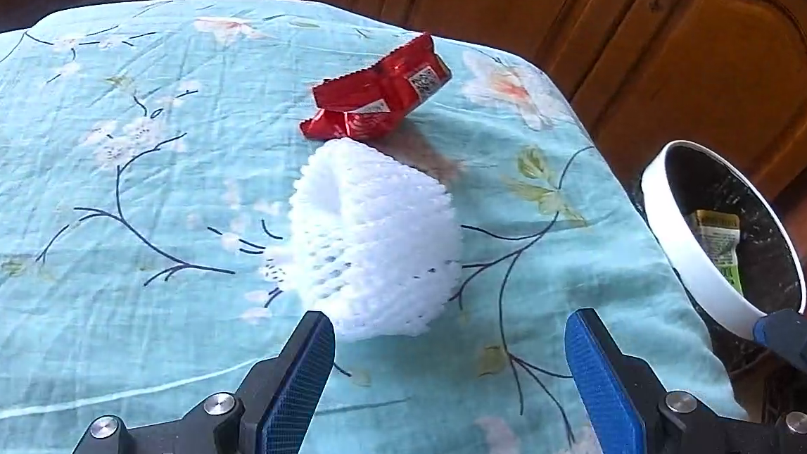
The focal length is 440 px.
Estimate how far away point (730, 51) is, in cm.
60.4
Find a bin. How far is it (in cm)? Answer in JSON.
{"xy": [696, 251], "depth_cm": 27.3}
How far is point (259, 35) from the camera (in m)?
0.295
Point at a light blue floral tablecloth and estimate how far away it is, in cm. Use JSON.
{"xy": [91, 180], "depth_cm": 17.5}
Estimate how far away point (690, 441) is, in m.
0.063
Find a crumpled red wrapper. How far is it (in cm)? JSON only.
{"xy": [376, 96], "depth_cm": 21.9}
